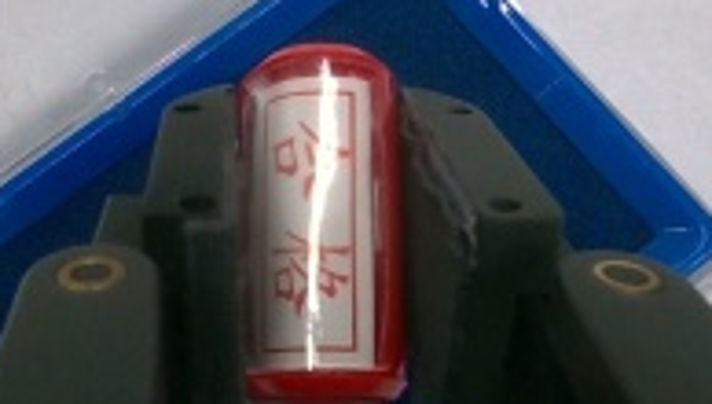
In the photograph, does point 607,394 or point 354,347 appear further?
point 354,347

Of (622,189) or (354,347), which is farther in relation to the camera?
(622,189)

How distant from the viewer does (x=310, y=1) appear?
0.145m

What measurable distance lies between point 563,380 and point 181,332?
1.55 inches

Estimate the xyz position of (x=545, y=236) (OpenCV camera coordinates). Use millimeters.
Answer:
(19, 4, 85)

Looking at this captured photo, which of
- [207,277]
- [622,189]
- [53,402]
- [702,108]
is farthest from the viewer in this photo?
[702,108]

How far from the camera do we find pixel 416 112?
4.30 inches

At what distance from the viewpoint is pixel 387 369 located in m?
0.101

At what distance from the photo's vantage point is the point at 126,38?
0.524 ft

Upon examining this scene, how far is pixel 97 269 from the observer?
3.11 inches

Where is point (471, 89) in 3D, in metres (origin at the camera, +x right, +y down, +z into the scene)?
(0.020, -0.019, 0.143)

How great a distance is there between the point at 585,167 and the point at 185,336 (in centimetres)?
8.1

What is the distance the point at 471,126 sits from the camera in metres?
0.106

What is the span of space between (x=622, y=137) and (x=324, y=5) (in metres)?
0.056

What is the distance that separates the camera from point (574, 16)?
16.3 cm

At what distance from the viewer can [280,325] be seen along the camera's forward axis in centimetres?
9.9

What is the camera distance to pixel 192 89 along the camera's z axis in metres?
0.141

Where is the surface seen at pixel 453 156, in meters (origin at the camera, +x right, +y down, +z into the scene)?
(0.011, -0.005, 0.097)

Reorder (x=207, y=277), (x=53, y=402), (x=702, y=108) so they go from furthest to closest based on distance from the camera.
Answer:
1. (x=702, y=108)
2. (x=207, y=277)
3. (x=53, y=402)

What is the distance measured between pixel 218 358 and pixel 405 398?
0.165ft

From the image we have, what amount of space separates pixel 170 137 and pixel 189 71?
0.042m

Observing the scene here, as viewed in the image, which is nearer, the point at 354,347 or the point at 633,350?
the point at 633,350

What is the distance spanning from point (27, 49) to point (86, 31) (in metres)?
0.013
